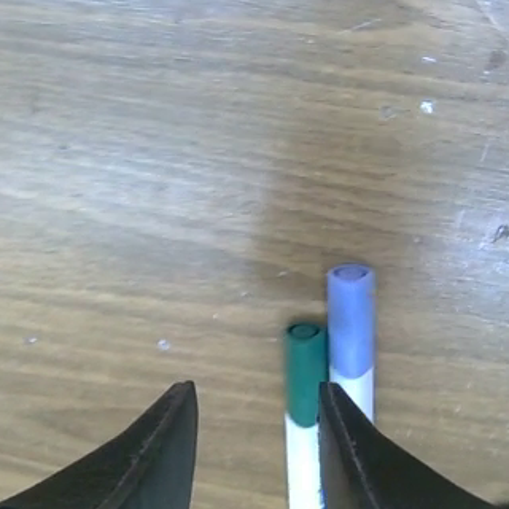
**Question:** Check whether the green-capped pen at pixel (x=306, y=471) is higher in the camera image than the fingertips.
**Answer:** no

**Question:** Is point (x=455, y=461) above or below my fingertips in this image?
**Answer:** below

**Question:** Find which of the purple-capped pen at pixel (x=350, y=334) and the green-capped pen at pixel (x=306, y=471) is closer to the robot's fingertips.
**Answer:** purple-capped pen

